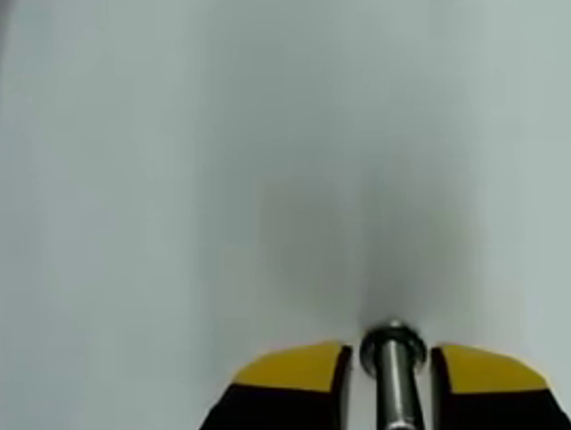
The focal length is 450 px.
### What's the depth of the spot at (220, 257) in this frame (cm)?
14.8

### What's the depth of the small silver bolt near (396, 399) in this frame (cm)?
9.5

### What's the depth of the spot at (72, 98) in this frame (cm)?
15.8

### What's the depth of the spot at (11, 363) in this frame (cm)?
17.3

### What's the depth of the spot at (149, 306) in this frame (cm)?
15.4

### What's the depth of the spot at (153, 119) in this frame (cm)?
15.1

